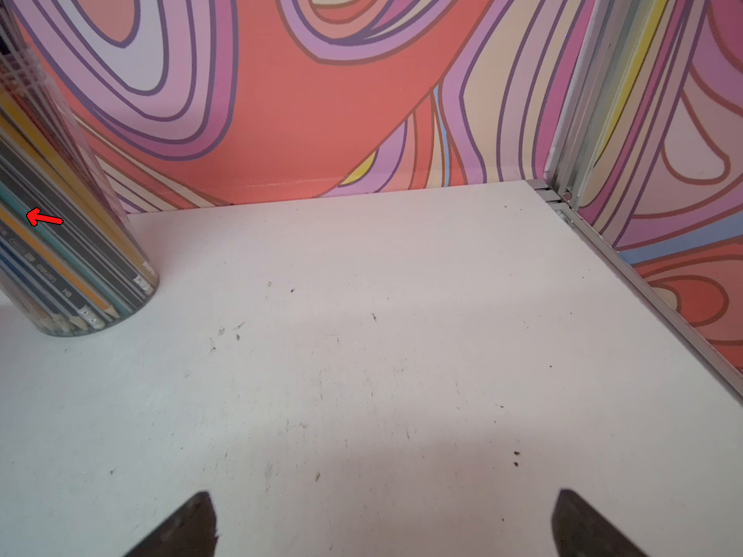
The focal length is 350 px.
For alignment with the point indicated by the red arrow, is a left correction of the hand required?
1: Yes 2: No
1
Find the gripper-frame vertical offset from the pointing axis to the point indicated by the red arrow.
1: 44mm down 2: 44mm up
2
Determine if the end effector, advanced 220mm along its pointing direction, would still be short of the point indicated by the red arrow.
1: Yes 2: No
2
